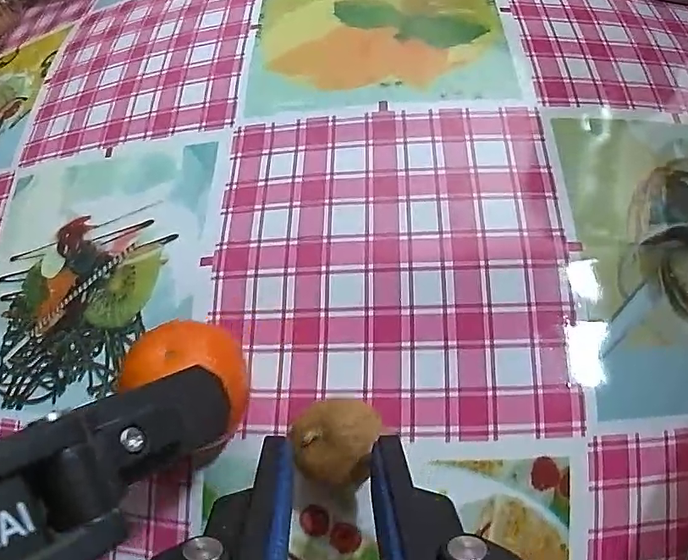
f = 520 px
[request] Quick check: how far is the point at x=483, y=108 from the point at x=640, y=36? (in inches)
[reply] Just about 3.8in.
[request] Depth estimate for the point at x=483, y=108, please. (in inches)
[reply] The point at x=483, y=108 sits about 7.4in away.
[request] Which of the point at x=214, y=85 and the point at x=393, y=324 is the camera farther from?
[reply] The farther one is the point at x=214, y=85.
[request] For this image, determine the depth of the point at x=11, y=311. (in inches)
[reply] Around 7.5in.
